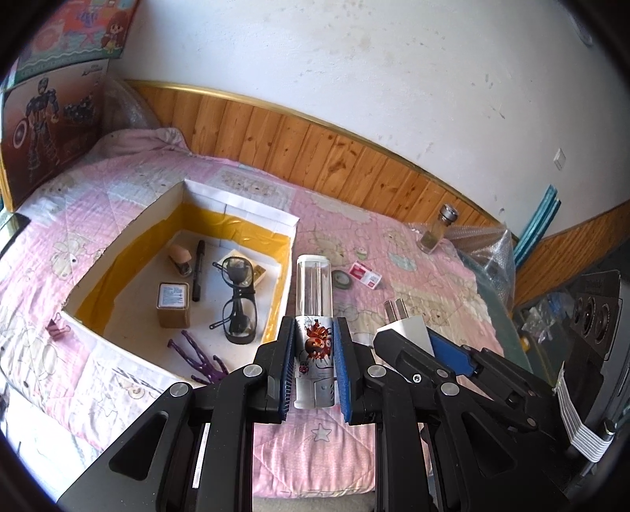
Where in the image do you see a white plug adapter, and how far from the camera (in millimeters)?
[408, 327], 137 millimeters

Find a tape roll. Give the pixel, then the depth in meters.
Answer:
[341,279], 0.510 meters

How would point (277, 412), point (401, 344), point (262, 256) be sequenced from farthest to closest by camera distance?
point (262, 256), point (401, 344), point (277, 412)

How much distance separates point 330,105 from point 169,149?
21.10 inches

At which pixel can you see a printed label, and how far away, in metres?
(316, 344), 0.112 metres

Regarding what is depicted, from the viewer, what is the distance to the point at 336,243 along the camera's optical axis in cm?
61.2

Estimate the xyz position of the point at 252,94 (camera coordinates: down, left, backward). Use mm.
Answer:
(-504, 179, -592)

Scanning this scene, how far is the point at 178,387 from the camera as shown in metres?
0.065

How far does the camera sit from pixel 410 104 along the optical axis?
60.1 cm

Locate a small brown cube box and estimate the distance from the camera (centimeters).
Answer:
[173, 305], 27.8 centimeters

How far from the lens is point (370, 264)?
0.608m

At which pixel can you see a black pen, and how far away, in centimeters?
(199, 272), 37.8 centimeters

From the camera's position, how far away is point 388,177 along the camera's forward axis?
0.769 m

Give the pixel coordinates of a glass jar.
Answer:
[437, 230]

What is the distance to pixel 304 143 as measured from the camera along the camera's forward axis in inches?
27.52

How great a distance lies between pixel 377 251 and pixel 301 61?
0.606 meters

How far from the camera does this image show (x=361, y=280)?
537 millimetres

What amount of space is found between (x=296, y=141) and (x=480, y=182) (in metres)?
0.725

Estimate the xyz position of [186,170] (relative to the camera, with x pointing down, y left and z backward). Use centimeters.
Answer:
(-26.7, 36.6, -61.0)

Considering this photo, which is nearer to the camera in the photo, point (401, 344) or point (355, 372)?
point (355, 372)

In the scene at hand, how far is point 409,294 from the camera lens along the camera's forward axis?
575 millimetres

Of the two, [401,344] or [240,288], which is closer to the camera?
[401,344]

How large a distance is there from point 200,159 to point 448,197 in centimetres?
89.9
